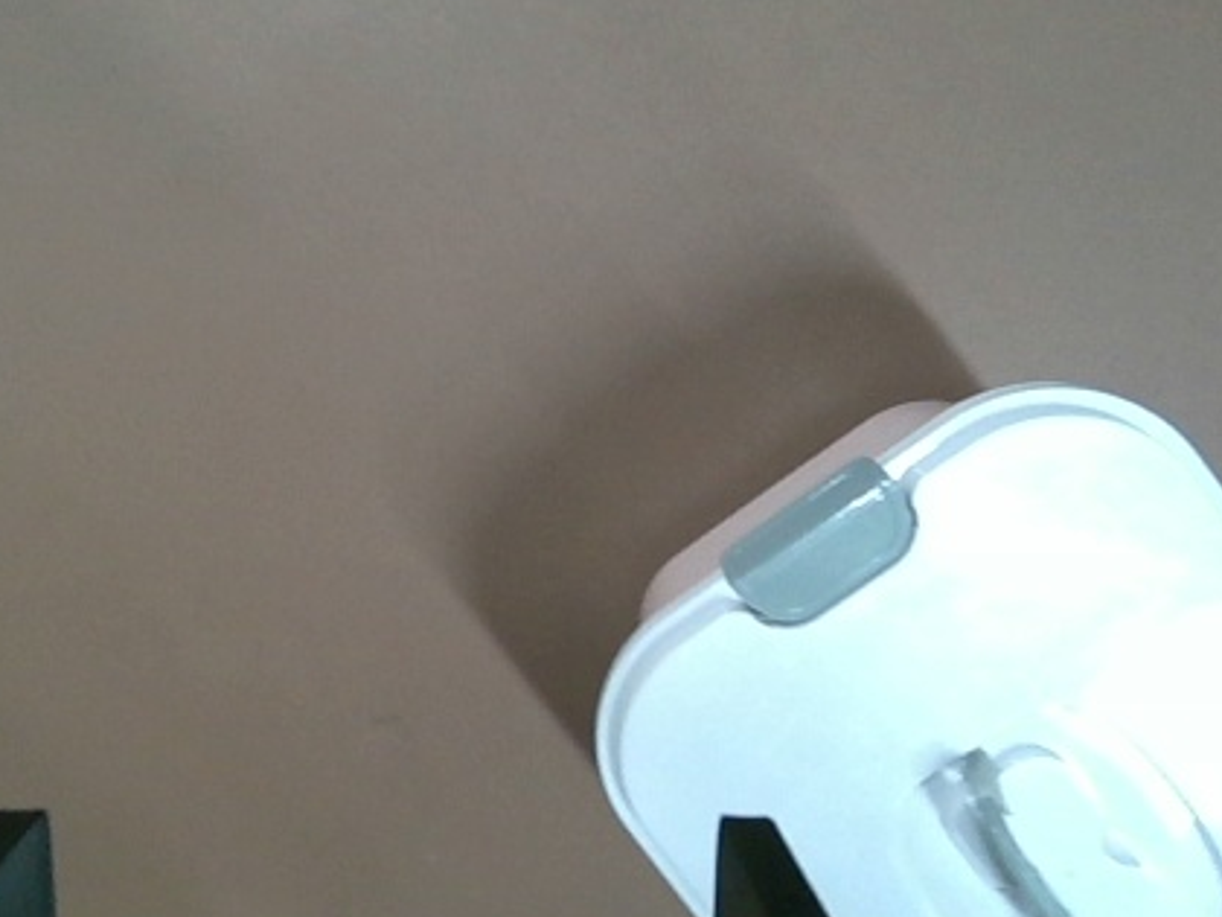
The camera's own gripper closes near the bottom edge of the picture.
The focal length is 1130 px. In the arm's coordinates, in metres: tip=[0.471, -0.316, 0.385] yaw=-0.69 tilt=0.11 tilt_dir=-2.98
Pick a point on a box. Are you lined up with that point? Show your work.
Box: pixel (1028, 644)
Where the gripper would land: (491, 439)
Gap right in the image ≈ 0.194 m
Gap up in the image ≈ -0.050 m
Image right, in the arm's axes = (cos(yaw), sin(yaw)) = (cos(-0.69), sin(-0.69)) = (0.771, -0.637)
Image up, in the arm's axes = (-sin(yaw), cos(yaw)) = (0.637, 0.771)
Move = gap right * image right + gap up * image up = 0.194 * (0.771, -0.637) + (-0.050) * (0.637, 0.771) = (0.118, -0.162) m
Goal = tip + move = (0.471, -0.316) + (0.118, -0.162) = (0.589, -0.478) m
Length of the move = sqrt(0.118^2 + (-0.162)^2) = 0.200 m
Lined up (within 0.02 m)? 0.200 >= 0.02, so no
